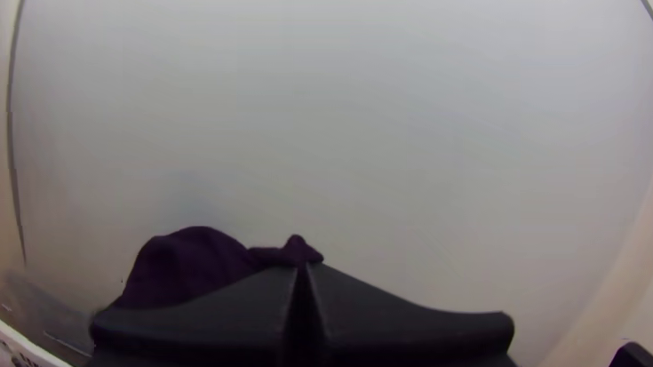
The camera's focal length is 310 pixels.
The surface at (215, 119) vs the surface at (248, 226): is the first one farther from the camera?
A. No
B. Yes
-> A
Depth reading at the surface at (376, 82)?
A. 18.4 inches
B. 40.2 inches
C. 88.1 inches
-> A
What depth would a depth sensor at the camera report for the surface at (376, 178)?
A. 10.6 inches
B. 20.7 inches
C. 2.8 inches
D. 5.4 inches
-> B
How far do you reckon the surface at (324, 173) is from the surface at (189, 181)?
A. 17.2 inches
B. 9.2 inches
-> B
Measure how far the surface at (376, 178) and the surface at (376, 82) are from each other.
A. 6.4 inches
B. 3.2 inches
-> A
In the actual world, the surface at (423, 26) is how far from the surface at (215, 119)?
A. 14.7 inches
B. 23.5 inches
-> A
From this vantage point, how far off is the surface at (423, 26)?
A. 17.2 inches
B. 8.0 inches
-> A
